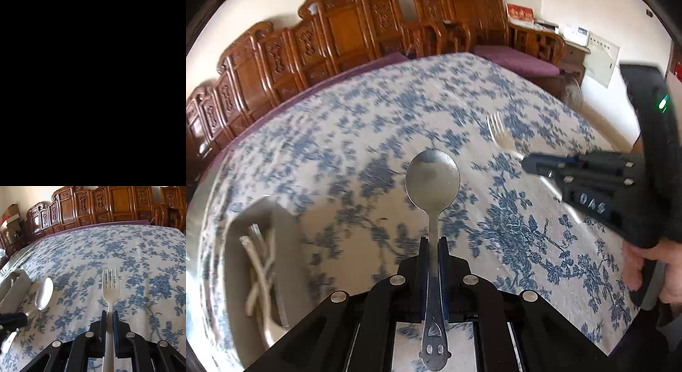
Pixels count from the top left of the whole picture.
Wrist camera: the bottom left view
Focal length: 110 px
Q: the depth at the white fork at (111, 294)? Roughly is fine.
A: Maybe 6 inches.
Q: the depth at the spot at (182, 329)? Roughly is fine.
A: Maybe 4 inches.
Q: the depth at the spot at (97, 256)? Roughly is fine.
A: Maybe 12 inches.
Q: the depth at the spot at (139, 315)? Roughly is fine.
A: Maybe 6 inches.
